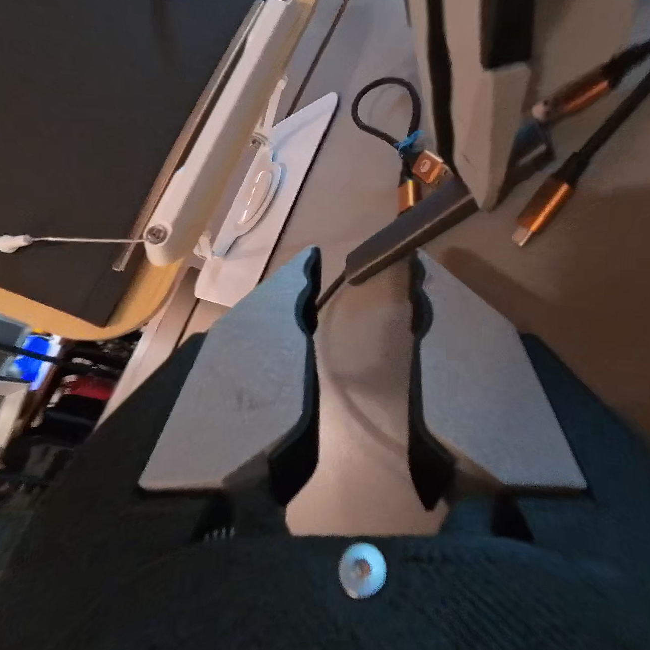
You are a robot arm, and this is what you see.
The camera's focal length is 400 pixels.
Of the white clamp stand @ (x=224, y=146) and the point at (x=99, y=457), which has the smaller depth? the point at (x=99, y=457)
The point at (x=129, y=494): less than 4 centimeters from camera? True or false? false
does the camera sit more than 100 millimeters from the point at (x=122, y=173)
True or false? true
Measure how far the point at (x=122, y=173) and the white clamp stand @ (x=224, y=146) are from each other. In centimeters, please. 6.7 centimeters
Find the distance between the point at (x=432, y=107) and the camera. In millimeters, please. 157 millimeters
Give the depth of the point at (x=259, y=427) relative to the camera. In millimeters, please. 76 millimeters
